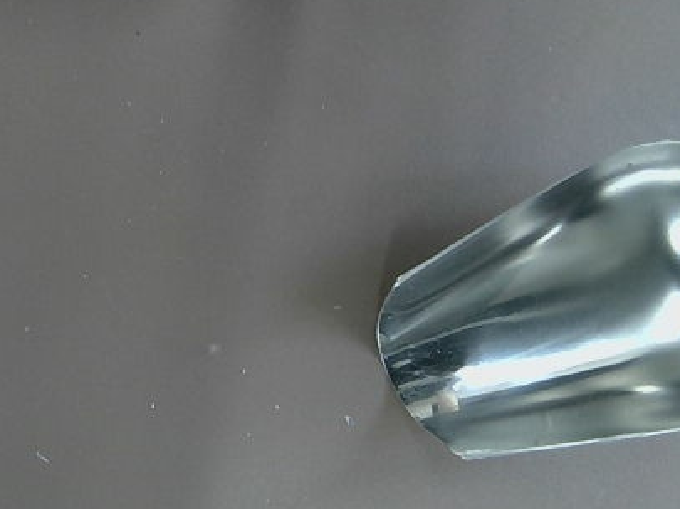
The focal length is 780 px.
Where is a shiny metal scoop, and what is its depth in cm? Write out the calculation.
Location: (603, 304)
Edges: (576, 173), (613, 439)
Apparent size = sqrt((613 - 576)^2 + (439 - 173)^2) = 269 px
Physical size ≈ 9.5 cm
Depth = focal length * physical size / apparent size = 780 * 9.5 / 269 = 27.5 cm
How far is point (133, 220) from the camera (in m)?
0.30
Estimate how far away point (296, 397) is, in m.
0.30
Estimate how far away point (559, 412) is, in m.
0.28
